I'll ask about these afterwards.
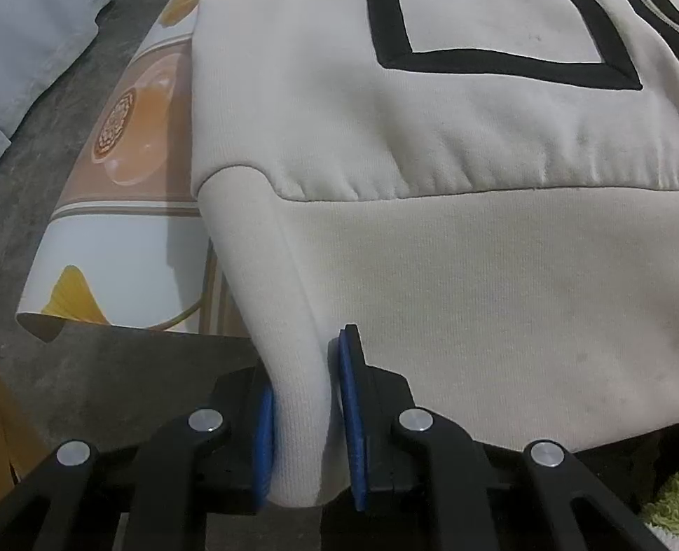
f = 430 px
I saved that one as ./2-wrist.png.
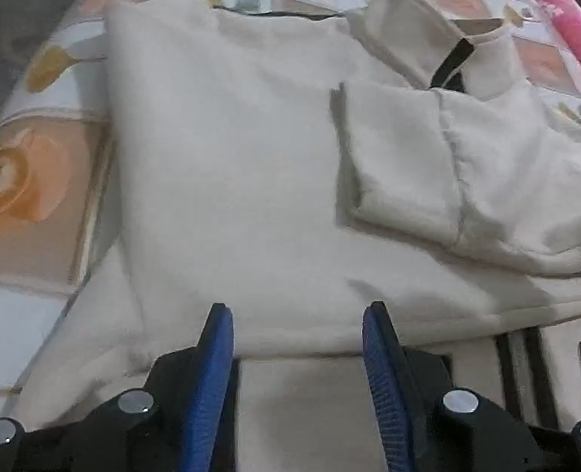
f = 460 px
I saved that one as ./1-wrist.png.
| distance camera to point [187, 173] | 204 mm |
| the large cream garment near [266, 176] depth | 220 mm |
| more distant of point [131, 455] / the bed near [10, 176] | The bed near [10, 176] |
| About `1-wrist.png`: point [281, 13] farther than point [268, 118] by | 89 mm |
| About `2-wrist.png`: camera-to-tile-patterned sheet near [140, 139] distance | 160 mm |
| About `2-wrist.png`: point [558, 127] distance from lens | 129 mm |
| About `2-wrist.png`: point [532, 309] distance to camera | 125 mm |
